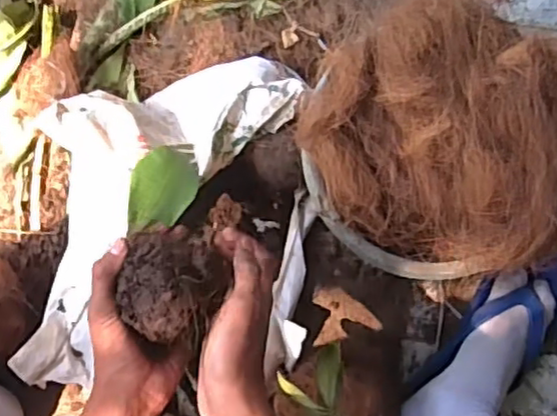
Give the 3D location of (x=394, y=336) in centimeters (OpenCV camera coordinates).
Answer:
(13.3, 14.8, 73.5)

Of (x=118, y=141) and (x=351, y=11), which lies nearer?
(x=118, y=141)

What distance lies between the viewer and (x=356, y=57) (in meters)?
0.556

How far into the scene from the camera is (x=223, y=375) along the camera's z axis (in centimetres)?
42.6

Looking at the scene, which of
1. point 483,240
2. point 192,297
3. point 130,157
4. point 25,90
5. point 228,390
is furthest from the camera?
point 25,90

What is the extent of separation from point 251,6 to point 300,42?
0.071 m

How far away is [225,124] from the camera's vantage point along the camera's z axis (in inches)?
26.21

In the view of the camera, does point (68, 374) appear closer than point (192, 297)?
No

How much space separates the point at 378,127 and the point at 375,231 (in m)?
0.096

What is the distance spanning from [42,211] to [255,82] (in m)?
0.284

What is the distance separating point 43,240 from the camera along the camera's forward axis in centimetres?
71.5

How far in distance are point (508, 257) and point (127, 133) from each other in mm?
374

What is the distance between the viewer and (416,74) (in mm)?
525

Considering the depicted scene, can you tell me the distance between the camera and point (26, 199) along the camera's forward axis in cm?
72.3

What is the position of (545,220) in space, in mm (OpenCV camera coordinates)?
(214, 10, 512)

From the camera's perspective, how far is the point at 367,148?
1.942 feet

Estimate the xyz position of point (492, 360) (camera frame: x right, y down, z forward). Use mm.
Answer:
(222, 159, 664)

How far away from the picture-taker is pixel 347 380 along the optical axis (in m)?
0.655

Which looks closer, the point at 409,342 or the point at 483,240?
the point at 483,240

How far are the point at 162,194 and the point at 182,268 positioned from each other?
0.125 m

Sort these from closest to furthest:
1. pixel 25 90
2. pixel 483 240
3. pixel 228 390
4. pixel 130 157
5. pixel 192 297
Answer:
pixel 228 390 < pixel 192 297 < pixel 483 240 < pixel 130 157 < pixel 25 90

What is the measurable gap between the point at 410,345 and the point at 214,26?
0.443 metres

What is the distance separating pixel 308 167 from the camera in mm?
600
